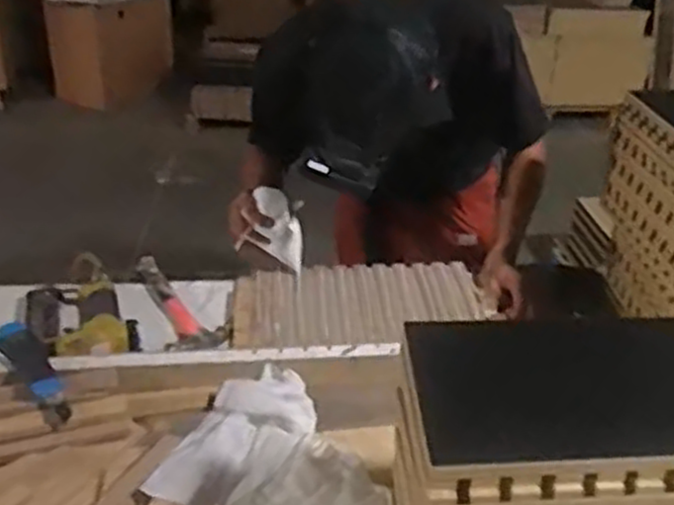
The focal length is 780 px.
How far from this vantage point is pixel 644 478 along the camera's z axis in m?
0.561

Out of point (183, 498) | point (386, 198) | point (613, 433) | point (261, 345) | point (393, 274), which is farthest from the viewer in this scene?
point (386, 198)

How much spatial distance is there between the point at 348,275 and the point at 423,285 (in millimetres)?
119

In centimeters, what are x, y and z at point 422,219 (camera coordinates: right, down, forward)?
(16.2, -6.2, 145.7)

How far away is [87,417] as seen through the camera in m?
0.922

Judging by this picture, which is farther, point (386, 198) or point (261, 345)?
point (386, 198)

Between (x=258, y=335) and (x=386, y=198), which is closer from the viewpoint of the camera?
(x=258, y=335)

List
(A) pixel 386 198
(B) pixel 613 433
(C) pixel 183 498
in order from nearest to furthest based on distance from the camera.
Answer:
(B) pixel 613 433 → (C) pixel 183 498 → (A) pixel 386 198

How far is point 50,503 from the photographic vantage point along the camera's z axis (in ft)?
2.763

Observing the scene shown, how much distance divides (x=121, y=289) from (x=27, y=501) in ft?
1.229

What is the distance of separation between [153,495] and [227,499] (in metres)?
0.074

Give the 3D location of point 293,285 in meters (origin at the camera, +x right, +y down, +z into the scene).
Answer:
(-0.063, 0.048, 1.187)

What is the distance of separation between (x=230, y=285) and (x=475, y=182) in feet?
1.950

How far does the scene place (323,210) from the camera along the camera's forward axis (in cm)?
135.0

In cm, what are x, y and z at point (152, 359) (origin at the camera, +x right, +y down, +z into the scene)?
(-22.5, 13.1, 100.0)

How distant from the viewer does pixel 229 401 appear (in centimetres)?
95.5

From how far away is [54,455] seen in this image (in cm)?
88.1

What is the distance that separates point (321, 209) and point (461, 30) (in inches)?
15.37

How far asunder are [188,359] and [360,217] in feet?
1.607

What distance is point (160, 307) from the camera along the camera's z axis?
1.125m

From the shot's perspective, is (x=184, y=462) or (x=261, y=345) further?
(x=261, y=345)

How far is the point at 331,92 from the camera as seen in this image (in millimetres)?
1204

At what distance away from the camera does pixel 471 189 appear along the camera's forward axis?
5.072ft
